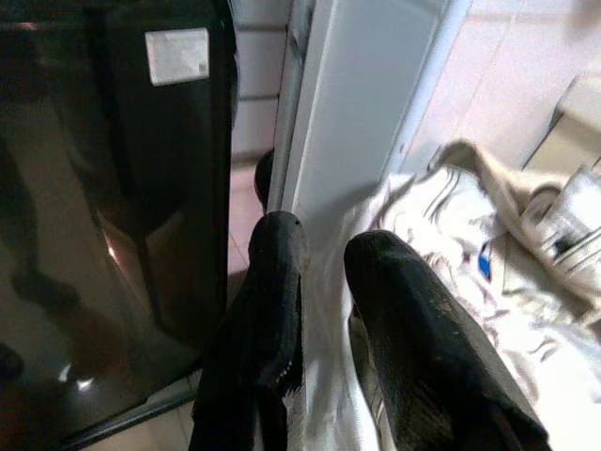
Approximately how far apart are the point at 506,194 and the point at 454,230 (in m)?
0.049

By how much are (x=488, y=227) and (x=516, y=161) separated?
17.8cm

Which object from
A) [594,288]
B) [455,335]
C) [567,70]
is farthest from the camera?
[567,70]

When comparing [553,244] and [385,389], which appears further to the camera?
[553,244]

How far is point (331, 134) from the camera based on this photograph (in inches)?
14.77

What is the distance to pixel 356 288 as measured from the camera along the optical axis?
0.096 m

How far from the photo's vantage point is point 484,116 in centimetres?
30.3

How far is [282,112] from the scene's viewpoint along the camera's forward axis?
0.419 meters

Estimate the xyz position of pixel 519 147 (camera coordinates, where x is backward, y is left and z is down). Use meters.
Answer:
(-0.363, -0.212, -0.070)

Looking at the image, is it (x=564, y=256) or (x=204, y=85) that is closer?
(x=564, y=256)

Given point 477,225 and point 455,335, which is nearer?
point 455,335

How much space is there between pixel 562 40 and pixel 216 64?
299 millimetres

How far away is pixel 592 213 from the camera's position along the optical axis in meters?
0.200

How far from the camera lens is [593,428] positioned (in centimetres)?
16.8

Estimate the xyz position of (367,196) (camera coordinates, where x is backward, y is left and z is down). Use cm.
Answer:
(-34.5, -6.2, -2.2)

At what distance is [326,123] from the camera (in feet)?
1.240

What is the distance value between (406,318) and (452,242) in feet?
0.596

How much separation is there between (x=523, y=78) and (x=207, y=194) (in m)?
0.364

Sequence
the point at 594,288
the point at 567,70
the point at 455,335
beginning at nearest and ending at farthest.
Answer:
the point at 455,335
the point at 594,288
the point at 567,70

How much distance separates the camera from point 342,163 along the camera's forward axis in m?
0.371

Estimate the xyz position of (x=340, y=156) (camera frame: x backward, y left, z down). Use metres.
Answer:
(-0.369, -0.040, -0.062)

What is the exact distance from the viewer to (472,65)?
259 millimetres

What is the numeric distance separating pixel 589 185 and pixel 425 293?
194mm
